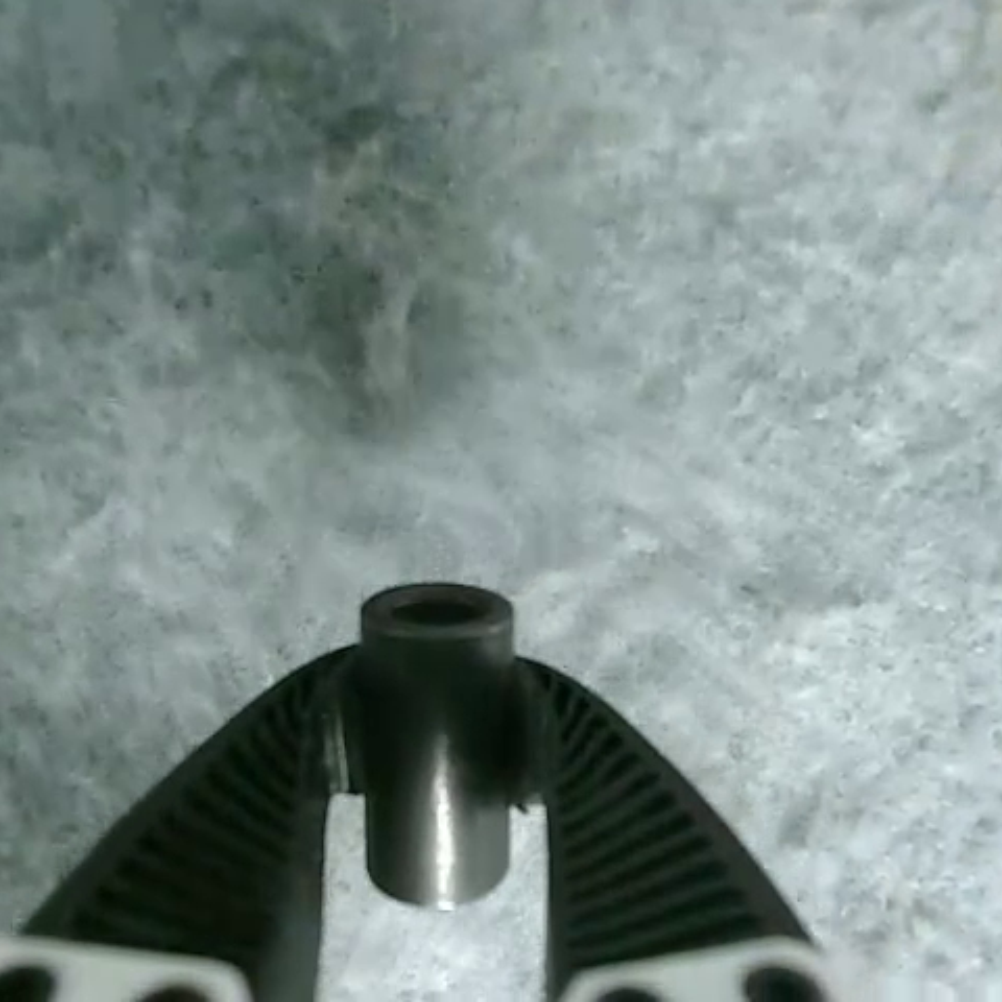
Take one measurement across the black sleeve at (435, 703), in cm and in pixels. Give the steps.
True span: about 4.0 cm
Opposite edges: (435, 585), (435, 907)
Apparent span = 907 - 585 = 322 px
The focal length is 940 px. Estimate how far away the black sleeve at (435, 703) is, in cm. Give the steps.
Distance from the camera = focal length * true span / apparent span = 940 * 4.0 / 322 = 11.7 cm
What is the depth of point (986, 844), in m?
0.20
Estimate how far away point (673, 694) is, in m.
0.19
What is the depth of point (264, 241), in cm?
17.0
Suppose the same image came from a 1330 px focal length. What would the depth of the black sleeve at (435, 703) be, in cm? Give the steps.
Distance from the camera = focal length * true span / apparent span = 1330 * 4.0 / 322 = 16.5 cm
